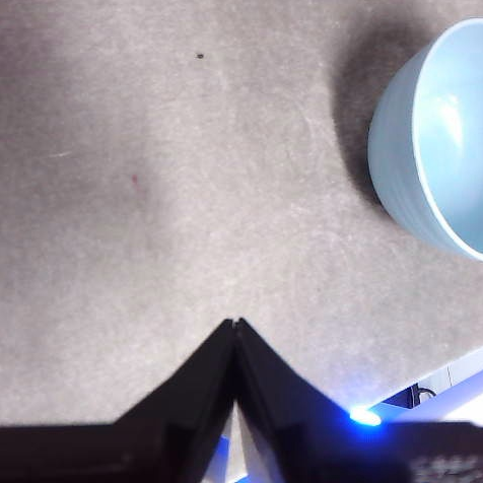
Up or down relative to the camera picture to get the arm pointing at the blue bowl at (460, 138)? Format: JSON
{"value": "up"}
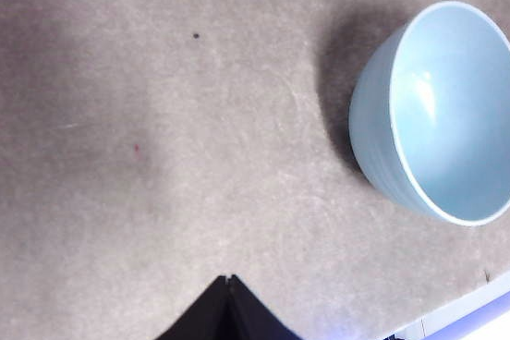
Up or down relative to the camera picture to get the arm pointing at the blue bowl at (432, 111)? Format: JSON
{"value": "up"}
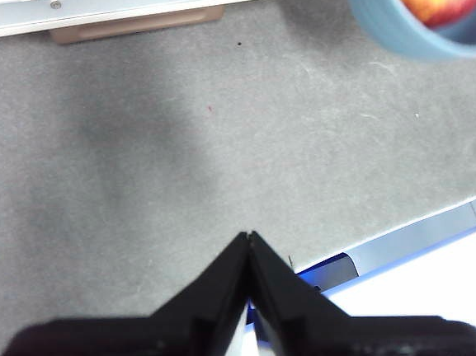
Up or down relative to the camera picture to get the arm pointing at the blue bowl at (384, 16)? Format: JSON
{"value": "up"}
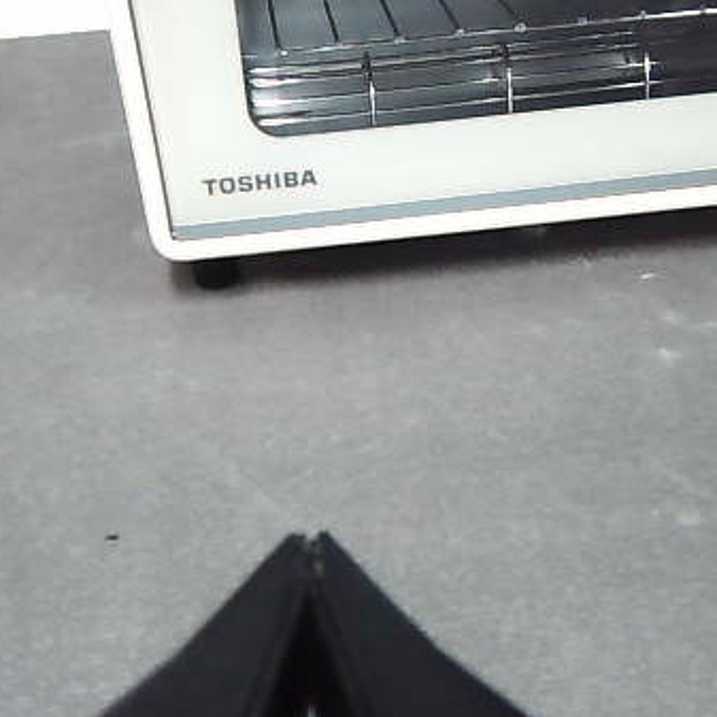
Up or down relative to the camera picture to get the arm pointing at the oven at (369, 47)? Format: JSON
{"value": "up"}
